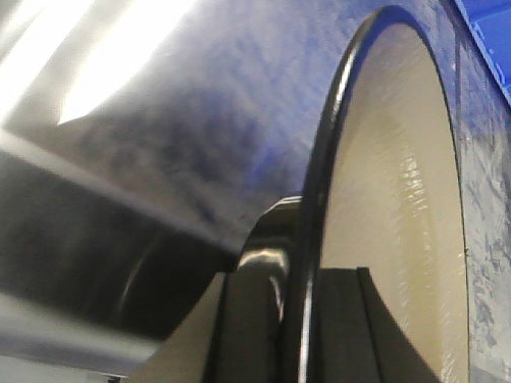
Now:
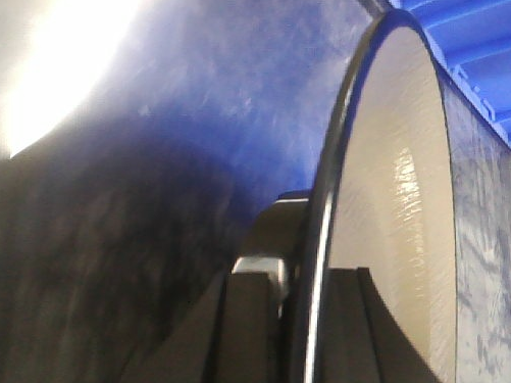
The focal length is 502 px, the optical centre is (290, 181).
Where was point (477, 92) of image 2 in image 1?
[491, 54]
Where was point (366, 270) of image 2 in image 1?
on the gripper
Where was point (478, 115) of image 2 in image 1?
[491, 78]
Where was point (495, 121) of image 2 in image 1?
[504, 84]
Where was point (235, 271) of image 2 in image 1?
on the gripper
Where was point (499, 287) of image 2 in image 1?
[503, 213]
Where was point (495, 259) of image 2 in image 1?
[500, 191]
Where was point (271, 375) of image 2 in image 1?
on the gripper
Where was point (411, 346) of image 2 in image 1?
on the gripper
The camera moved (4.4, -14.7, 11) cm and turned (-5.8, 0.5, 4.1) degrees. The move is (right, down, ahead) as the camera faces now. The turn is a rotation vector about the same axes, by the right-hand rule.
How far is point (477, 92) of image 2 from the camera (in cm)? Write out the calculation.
Same point in image 1: (491, 54)
Lens distortion: small
Without the rotation = (491, 54) rotated by (5.8, -0.5, -4.1) degrees = (481, -16)
Disparity in y = -16 - 92 = -108 px
Pixels from centre = -16 - 181 = -197 px
Depth = (focal length * move down - pixels from centre * move ahead) / disparity = (502 * (-14.7) - (-197) * 11) / (-108) = (-7379.4 - (-2167)) / (-108) = -5212.4 / (-108) = 48.3 cm
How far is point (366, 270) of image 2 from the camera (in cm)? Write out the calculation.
Same point in image 1: it moves with the camera, so can't triangulate
Depth by eye ≈ 10.5 cm
